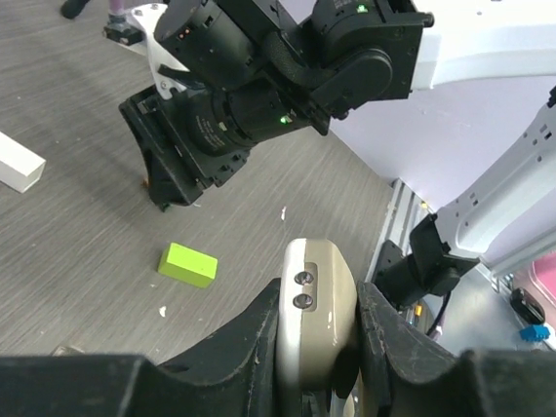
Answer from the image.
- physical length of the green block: 5 centimeters
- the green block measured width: 3 centimeters
